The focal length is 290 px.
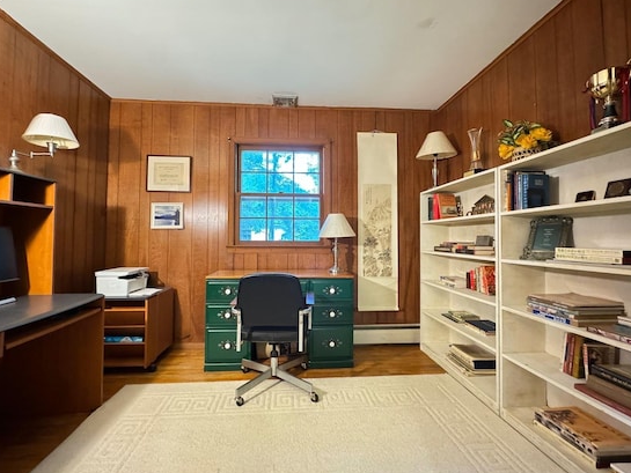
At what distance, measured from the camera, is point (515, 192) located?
184cm

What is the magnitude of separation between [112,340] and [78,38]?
7.60 feet

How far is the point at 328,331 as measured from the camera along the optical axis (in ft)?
8.49

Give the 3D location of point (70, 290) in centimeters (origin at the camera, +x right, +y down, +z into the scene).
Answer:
(-212, 46, 245)

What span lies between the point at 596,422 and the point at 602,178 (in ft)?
4.23

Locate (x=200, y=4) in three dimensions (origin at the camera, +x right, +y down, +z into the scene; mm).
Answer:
(-703, -1425, 1715)

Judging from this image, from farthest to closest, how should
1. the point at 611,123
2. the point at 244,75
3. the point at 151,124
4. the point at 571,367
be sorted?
the point at 151,124 > the point at 244,75 > the point at 571,367 > the point at 611,123

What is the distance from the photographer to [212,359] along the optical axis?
2470 mm

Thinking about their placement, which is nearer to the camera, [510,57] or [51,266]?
[51,266]

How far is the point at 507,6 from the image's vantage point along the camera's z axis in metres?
1.78

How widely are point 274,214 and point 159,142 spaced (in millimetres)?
1418

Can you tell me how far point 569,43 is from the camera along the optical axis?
5.75ft

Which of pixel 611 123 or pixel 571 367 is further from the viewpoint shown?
pixel 571 367

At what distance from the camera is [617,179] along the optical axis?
4.86 feet

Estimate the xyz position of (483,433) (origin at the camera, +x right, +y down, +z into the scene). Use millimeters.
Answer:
(981, 1151, 1748)

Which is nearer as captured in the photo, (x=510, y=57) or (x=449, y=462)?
(x=449, y=462)

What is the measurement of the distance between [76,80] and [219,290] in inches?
88.0

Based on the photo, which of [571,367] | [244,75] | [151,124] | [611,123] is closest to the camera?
[611,123]

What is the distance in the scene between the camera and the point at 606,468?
1.39 meters

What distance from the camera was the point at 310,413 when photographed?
1.90m

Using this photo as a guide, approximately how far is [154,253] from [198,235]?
48 centimetres

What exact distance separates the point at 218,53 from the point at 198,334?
2.60 metres

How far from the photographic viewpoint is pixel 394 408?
6.50 feet
